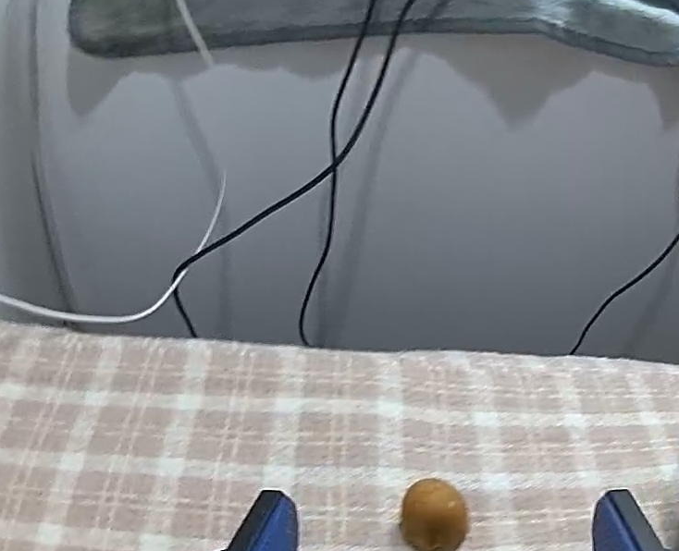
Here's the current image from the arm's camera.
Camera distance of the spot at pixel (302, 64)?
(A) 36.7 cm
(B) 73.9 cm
A
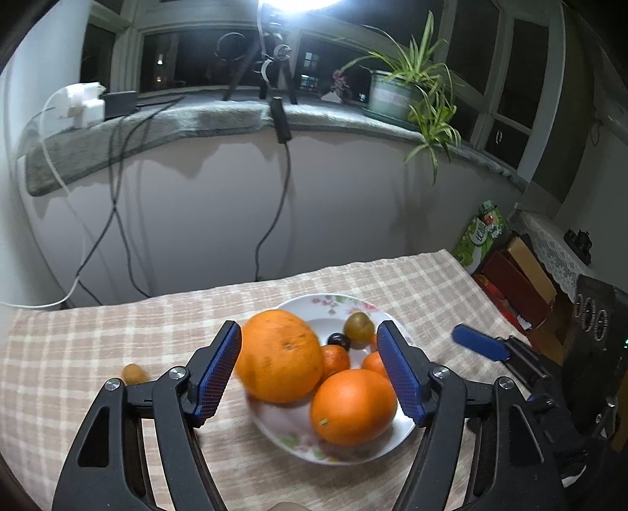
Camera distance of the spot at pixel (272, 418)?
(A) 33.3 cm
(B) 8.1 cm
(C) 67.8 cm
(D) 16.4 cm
D
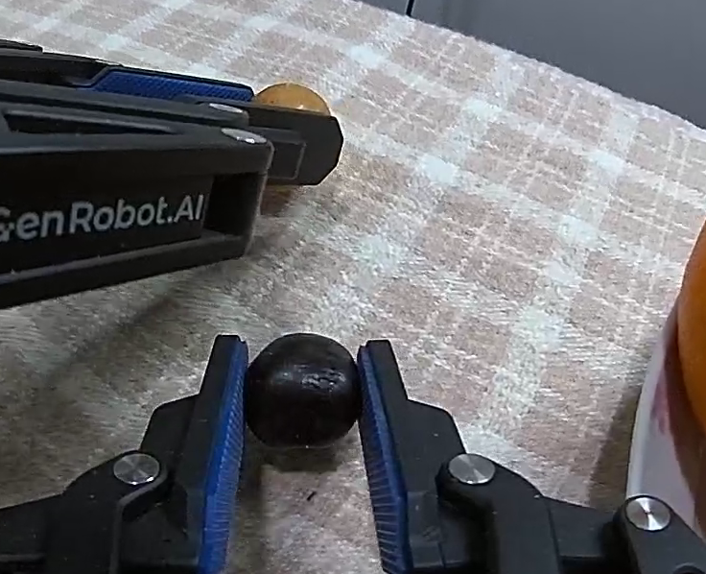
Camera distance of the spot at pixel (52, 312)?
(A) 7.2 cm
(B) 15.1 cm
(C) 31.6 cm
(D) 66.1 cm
B
